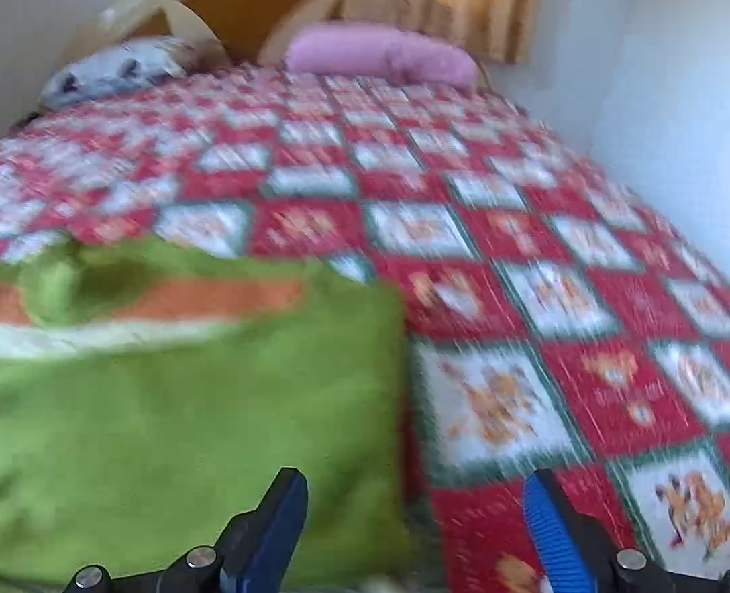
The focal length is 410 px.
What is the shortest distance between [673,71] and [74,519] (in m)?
1.986

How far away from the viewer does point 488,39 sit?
136.1 cm

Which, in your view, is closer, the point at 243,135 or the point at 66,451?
the point at 66,451

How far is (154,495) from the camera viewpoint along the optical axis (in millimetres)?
127

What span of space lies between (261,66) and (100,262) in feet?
4.170

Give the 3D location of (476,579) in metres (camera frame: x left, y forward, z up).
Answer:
(-0.038, 0.118, -0.100)

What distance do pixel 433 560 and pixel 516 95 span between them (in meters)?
1.876

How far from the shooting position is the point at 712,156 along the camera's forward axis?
3.403 ft

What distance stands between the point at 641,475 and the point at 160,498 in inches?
8.65

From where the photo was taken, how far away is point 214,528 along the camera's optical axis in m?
0.116

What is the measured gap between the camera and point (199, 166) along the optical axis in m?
0.437

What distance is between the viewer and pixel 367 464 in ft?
0.456

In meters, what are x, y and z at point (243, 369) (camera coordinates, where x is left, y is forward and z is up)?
(0.058, 0.187, -0.032)

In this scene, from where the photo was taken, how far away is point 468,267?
0.305m

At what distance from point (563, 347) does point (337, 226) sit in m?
0.197

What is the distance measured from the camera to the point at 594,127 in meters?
1.692

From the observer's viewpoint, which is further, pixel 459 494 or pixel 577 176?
pixel 577 176

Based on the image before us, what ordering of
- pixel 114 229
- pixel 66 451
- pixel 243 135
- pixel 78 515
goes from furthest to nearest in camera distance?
pixel 243 135, pixel 114 229, pixel 66 451, pixel 78 515

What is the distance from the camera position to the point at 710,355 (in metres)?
0.251

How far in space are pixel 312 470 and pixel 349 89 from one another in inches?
36.68

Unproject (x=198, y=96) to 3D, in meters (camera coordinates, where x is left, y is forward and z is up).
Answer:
(0.383, 0.809, 0.464)

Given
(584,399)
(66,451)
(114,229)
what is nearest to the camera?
(66,451)

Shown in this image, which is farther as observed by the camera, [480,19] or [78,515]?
[480,19]
